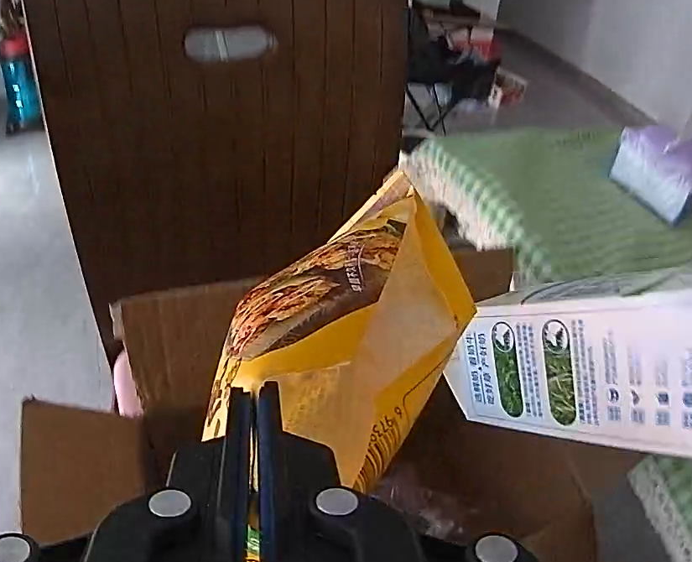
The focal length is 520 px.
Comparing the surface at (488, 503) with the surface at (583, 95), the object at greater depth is the surface at (583, 95).
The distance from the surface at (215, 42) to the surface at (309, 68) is 10 cm.
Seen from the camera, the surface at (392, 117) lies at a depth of 56 cm.
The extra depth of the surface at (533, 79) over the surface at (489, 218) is 266 cm.
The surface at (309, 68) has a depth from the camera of 51 cm.
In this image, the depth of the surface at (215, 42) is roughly 47 cm.
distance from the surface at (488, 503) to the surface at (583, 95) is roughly 334 cm
